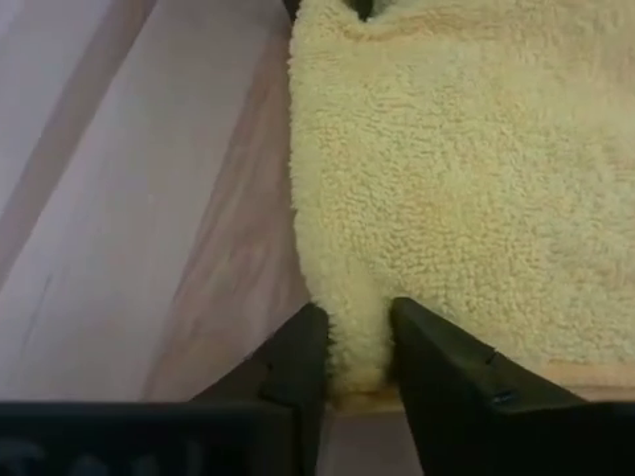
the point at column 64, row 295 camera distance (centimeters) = 9.8
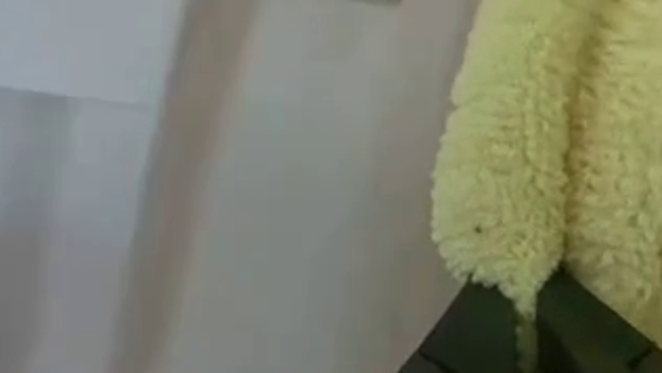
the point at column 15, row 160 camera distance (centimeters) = 14.2
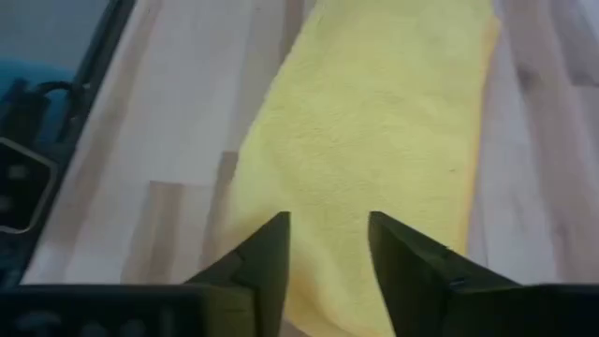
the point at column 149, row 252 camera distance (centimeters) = 18.1
